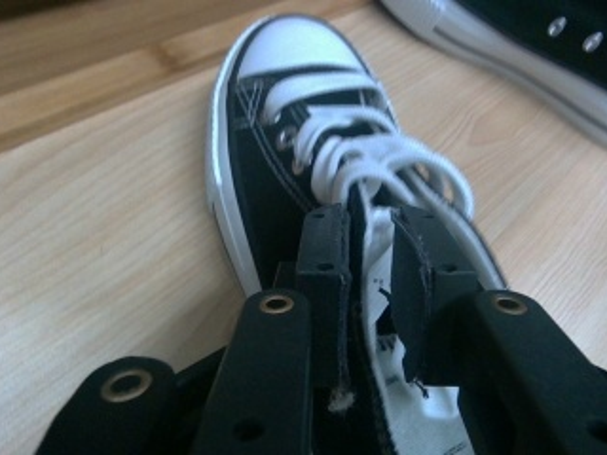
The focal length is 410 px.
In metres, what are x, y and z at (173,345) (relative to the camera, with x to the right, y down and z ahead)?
(-0.048, 0.044, 0.156)

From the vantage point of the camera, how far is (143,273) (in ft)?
0.554

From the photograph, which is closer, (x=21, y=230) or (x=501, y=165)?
(x=21, y=230)

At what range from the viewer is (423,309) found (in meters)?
0.080

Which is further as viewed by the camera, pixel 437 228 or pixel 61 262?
pixel 61 262

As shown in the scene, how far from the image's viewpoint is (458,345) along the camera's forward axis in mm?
77

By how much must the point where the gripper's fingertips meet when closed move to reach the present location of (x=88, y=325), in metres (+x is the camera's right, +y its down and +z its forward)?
(-0.096, 0.034, 0.045)

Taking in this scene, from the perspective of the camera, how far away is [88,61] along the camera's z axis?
0.218 m

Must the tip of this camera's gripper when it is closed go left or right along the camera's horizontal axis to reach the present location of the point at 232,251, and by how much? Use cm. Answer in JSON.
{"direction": "left", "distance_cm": 4.3}

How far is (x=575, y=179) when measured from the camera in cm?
23.9

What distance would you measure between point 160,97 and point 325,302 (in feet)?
0.584

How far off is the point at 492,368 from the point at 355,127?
0.412 ft

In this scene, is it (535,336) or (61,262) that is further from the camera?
(61,262)

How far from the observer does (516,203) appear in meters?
0.220

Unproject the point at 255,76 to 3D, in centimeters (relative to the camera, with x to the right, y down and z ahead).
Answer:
(-2.1, -6.5, 18.0)

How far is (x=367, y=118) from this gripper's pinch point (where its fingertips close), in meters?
0.078

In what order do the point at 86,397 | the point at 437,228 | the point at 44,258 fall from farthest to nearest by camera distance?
the point at 44,258, the point at 437,228, the point at 86,397

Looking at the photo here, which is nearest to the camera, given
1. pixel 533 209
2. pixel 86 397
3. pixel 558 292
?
pixel 86 397

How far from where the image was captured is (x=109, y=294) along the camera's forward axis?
163 mm

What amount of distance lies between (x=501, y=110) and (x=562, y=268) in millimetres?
113

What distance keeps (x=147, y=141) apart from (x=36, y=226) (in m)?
0.060

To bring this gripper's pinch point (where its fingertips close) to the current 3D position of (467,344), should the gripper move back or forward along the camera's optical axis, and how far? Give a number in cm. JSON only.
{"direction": "back", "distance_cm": 3.8}

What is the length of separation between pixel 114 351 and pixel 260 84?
12.0 cm

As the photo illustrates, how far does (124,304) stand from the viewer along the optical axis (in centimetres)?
16.1

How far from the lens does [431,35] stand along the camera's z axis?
0.893ft

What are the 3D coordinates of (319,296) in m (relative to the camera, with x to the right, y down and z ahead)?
(0.003, 0.013, 0.080)

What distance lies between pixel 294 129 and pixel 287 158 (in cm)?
1.3
